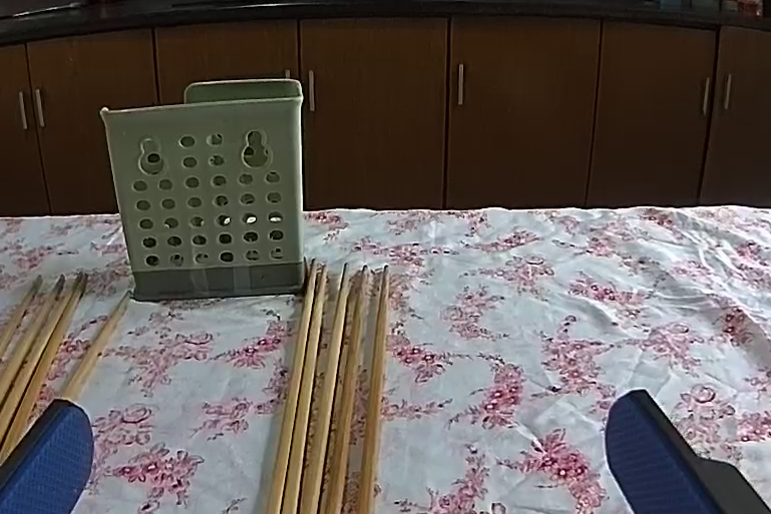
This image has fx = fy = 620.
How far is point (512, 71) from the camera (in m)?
1.546
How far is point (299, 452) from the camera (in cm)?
29.4
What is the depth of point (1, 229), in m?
0.554
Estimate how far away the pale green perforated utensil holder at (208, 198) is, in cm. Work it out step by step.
Actual span ≈ 12.9 cm
Edges: (117, 197), (302, 185)
Span in the image = √((302 − 117)² + (197 − 185)²) = 185 px
Depth = focal length × actual span / span in the image = 620 × 12.9 / 185 = 43.2 cm
